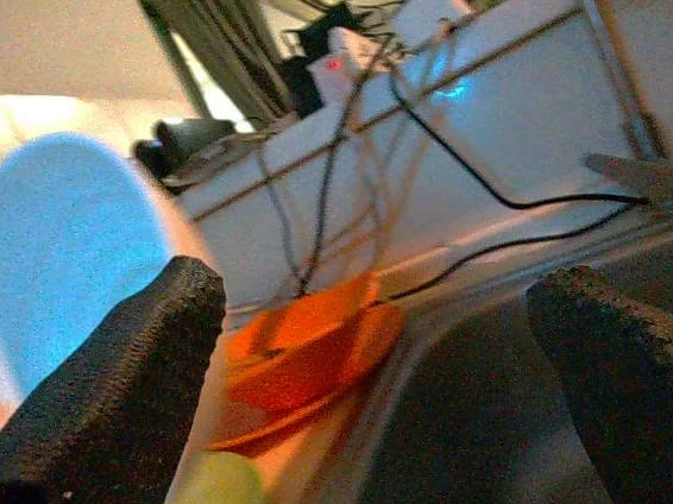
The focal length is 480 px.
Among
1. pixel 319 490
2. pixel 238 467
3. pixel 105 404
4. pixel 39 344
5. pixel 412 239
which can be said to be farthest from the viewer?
pixel 412 239

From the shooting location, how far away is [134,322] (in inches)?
2.96

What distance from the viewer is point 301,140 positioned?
54.5 centimetres

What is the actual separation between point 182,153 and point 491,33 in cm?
43.6

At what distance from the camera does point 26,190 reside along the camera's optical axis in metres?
0.21

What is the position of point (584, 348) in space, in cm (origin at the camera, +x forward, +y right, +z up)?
(8.4, 4.4, -1.7)

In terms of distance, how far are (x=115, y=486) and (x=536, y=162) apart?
0.49m

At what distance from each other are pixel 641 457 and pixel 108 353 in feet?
0.26

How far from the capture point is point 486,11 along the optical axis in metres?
0.44

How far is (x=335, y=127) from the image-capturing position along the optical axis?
0.52 m

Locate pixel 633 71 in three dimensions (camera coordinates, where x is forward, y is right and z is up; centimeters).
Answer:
(39.1, 25.0, 15.2)

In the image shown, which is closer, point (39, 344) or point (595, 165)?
point (39, 344)

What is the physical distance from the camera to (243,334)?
20.05 inches

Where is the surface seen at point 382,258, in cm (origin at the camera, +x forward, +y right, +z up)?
(57.3, 5.5, -0.8)

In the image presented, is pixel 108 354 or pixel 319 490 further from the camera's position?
pixel 319 490

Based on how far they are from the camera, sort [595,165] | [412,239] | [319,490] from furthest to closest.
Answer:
[412,239] → [595,165] → [319,490]

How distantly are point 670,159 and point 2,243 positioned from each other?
0.46m

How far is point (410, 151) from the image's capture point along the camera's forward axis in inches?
20.55

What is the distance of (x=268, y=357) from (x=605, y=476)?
0.42m

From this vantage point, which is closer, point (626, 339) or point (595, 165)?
point (626, 339)

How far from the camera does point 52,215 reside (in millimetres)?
212

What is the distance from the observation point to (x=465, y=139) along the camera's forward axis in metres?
0.50

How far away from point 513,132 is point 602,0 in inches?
5.24
